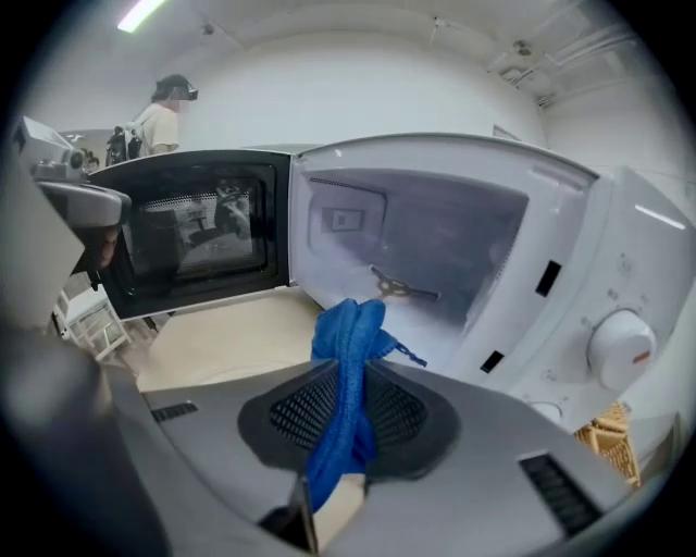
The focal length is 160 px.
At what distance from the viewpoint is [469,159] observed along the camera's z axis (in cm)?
8.5

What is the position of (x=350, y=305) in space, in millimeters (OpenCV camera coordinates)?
(0, 21, 128)

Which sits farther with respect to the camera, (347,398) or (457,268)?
(457,268)

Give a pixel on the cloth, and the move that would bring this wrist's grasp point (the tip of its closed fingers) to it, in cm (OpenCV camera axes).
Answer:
[349,354], offset (0.6, -0.1, 0.2)

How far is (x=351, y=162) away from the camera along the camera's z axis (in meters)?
0.156

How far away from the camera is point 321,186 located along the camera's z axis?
268 millimetres

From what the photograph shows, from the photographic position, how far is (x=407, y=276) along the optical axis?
368 mm

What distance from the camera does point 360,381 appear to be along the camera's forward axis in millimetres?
101

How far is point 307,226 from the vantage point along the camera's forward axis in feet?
0.938

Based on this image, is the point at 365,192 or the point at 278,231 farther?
the point at 365,192

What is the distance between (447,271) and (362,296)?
0.201 m

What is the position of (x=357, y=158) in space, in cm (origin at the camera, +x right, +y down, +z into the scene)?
(0.6, -12.6, 14.9)

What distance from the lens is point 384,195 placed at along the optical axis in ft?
1.292

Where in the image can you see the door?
(196, 235)

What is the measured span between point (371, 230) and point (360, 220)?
46 millimetres

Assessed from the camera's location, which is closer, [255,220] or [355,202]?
[255,220]

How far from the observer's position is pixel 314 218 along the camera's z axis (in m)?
0.310

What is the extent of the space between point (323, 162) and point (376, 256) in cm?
29.9

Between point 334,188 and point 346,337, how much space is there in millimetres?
282
